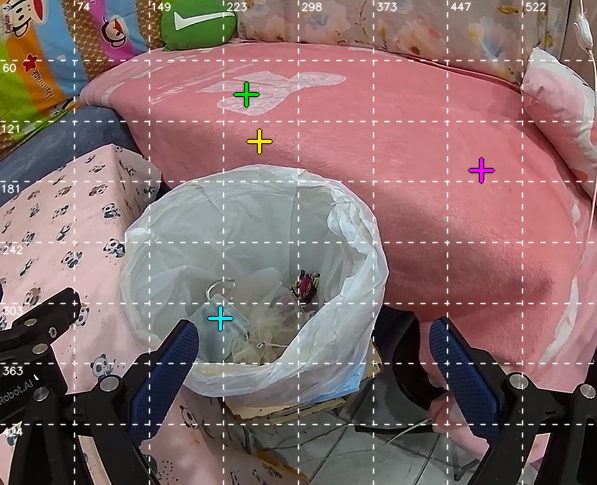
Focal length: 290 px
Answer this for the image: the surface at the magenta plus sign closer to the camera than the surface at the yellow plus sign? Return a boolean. true
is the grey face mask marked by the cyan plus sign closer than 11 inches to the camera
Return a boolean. false
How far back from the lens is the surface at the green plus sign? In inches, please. 18.4 inches
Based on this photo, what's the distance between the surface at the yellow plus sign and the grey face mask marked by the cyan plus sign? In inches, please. 9.7 inches
